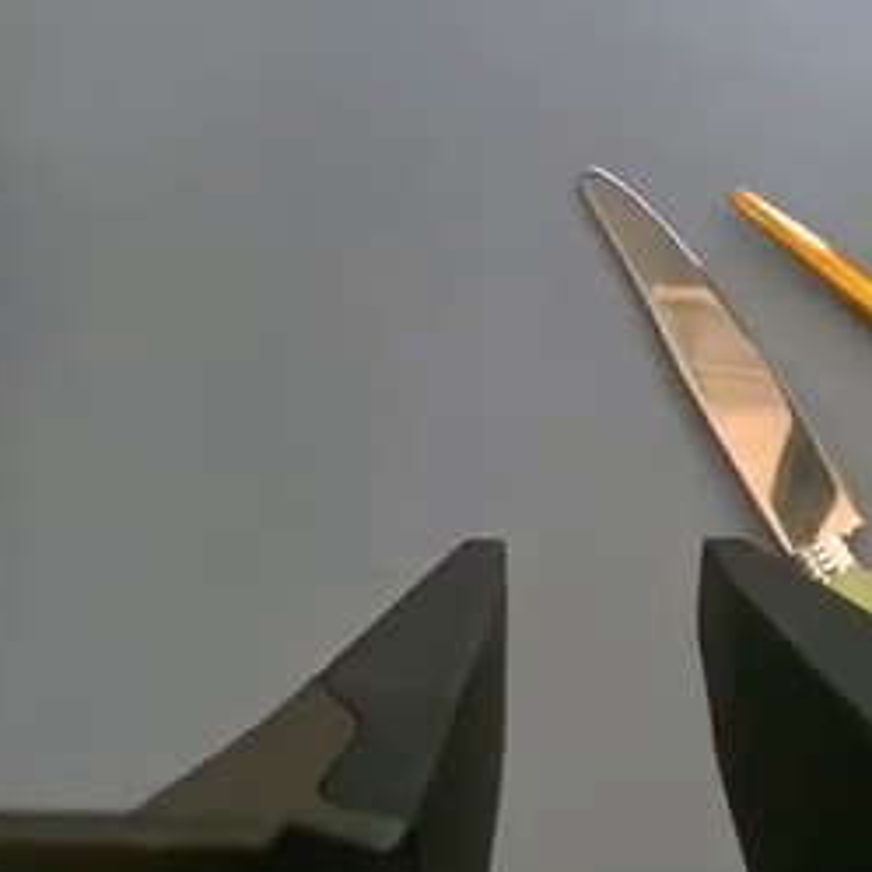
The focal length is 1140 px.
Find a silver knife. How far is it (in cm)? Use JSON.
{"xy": [807, 502], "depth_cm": 22.5}
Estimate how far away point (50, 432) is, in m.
0.248
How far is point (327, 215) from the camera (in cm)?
28.2
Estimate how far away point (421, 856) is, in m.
0.059
